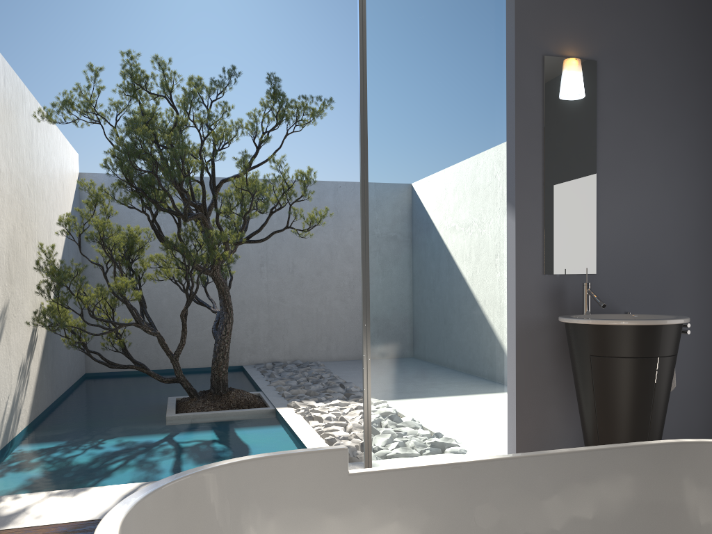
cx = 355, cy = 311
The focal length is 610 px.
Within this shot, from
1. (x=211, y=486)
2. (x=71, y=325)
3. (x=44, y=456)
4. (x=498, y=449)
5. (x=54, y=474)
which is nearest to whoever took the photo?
(x=211, y=486)

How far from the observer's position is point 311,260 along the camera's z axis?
9.33m

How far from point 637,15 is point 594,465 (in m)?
3.07

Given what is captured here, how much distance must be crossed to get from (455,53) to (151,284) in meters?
6.32

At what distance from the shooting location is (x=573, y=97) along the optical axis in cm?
363

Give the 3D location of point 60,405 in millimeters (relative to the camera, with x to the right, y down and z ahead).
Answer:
(-3109, 981, 6462)

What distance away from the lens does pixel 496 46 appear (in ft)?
11.9

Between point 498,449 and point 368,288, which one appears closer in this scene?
point 368,288

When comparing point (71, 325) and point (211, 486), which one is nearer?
point (211, 486)

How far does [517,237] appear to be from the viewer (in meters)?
3.58

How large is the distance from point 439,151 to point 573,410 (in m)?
1.75

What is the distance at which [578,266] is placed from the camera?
368 cm

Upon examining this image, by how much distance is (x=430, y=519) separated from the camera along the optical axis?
5.80 feet

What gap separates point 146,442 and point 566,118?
3816 mm

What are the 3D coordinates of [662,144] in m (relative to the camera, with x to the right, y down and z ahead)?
(1.91, -1.04, 3.83)

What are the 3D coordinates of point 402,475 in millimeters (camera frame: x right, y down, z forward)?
(134, 466, 1752)

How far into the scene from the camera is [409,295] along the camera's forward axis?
3529mm

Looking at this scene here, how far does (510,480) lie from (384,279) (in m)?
1.80

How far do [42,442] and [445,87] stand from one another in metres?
4.04

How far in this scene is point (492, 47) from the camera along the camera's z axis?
3612 mm

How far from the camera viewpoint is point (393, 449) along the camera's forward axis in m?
3.54

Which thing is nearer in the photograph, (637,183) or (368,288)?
(368,288)

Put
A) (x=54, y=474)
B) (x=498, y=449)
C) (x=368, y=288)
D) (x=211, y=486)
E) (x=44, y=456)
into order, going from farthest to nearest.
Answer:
1. (x=44, y=456)
2. (x=54, y=474)
3. (x=498, y=449)
4. (x=368, y=288)
5. (x=211, y=486)
